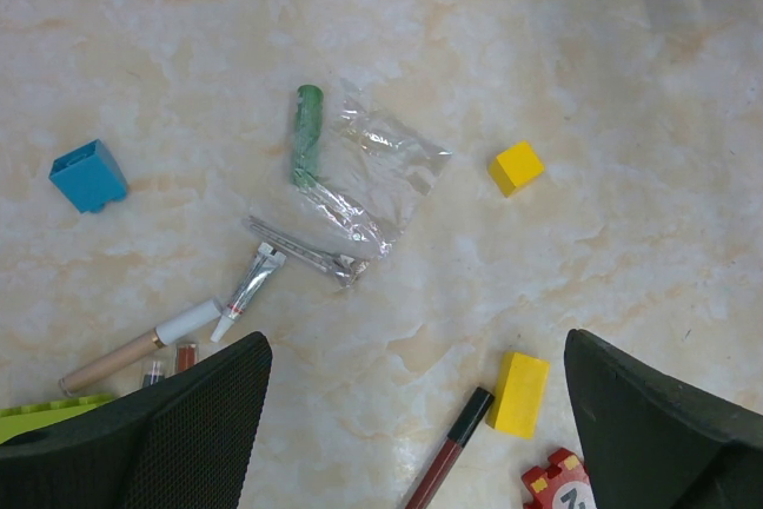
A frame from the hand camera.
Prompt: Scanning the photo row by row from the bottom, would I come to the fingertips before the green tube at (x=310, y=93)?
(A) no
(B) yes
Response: (B) yes

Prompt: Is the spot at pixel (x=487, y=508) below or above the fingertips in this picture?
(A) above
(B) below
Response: (B) below

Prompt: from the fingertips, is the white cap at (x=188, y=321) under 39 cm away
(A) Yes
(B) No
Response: (A) Yes

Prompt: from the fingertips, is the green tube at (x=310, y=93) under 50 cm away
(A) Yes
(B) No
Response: (A) Yes

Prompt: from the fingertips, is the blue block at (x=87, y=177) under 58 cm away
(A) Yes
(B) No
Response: (A) Yes

